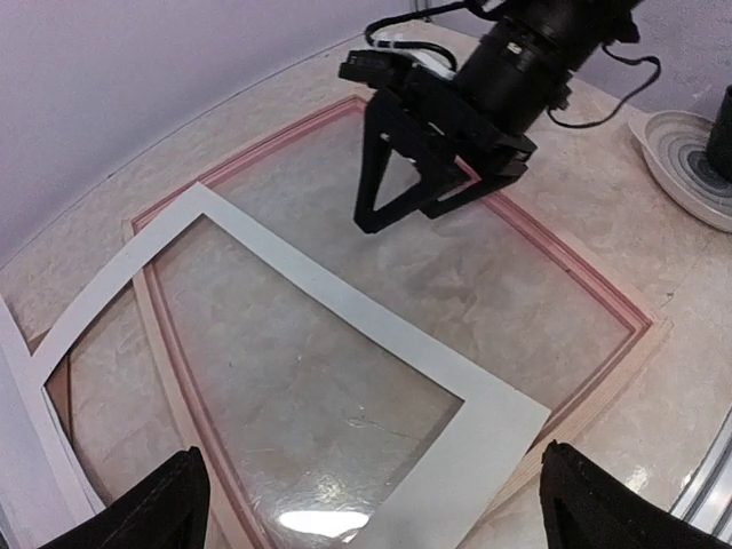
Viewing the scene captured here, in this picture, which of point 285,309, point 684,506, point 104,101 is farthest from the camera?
point 104,101

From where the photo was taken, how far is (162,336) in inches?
11.92

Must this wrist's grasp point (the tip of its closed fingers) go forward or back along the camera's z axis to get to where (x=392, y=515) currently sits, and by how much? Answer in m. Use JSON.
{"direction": "forward", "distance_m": 0.112}

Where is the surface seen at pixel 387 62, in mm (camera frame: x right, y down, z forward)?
(13, -143, 246)

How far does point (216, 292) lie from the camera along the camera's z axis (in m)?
0.344

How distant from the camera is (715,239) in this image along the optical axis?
0.287 m

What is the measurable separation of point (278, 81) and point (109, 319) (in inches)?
16.68

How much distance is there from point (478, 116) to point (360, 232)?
0.182m

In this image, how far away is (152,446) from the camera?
267 millimetres

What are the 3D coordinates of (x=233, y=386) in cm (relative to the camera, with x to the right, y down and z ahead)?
(-10.2, 8.4, 28.9)

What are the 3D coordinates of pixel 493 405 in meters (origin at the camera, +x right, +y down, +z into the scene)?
(0.079, 0.081, 0.235)

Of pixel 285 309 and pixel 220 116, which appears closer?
pixel 285 309

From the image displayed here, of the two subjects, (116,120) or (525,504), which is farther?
(116,120)

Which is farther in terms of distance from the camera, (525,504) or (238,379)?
(238,379)

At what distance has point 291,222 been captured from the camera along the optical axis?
14.91 inches

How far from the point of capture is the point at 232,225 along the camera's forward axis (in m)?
0.381

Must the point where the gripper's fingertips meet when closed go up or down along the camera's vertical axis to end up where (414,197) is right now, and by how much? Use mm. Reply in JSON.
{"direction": "up", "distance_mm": 94}

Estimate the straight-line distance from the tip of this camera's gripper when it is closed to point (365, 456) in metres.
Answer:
0.165

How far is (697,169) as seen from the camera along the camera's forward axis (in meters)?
0.327

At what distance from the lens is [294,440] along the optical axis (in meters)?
0.259

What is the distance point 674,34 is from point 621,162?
232 mm

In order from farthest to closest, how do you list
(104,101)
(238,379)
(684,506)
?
(104,101)
(238,379)
(684,506)

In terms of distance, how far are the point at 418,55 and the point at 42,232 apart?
57.9 cm

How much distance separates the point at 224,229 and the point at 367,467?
26.0 cm

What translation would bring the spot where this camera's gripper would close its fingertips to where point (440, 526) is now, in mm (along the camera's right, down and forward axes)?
(41, 93, 103)

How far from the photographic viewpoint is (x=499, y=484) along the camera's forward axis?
204 millimetres

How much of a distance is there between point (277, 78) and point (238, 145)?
176 mm
